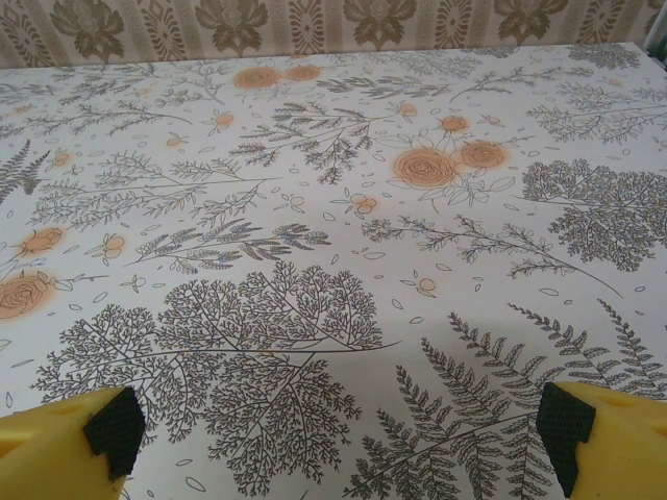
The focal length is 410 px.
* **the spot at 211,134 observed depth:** 11.7 inches
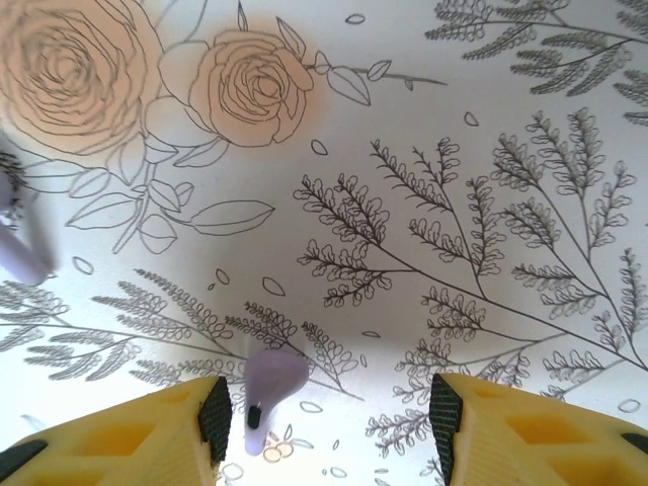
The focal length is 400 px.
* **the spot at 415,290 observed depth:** 4.1 inches
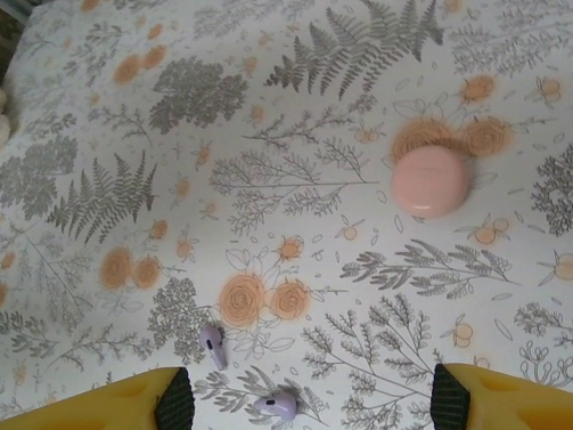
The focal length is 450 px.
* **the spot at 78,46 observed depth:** 23.4 inches
